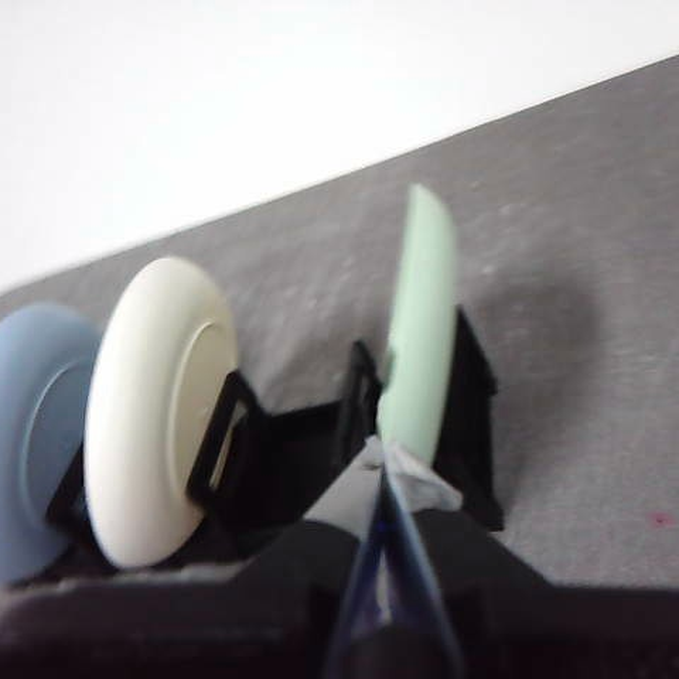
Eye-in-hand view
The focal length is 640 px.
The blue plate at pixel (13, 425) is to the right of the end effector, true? No.
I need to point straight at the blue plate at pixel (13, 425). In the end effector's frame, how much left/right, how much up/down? Aligning the claw with the blue plate at pixel (13, 425) in the gripper's frame takes 227 mm left and 120 mm down.
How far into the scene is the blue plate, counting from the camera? Looking through the camera, the blue plate is about 393 mm away.
